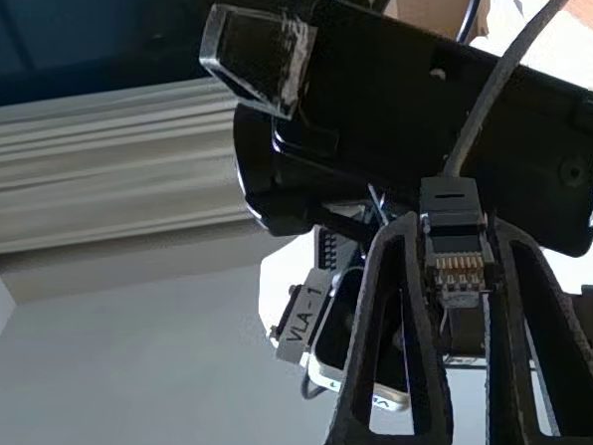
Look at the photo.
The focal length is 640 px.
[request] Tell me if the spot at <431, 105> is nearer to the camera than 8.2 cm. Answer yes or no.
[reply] No.
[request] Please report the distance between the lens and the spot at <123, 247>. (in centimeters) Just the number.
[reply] 449.8
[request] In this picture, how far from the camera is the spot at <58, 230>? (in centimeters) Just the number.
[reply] 447.8
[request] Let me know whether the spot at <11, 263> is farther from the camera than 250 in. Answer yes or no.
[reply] No.
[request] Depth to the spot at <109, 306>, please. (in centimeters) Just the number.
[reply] 414.9
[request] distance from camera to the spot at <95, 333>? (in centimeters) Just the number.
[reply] 394.5
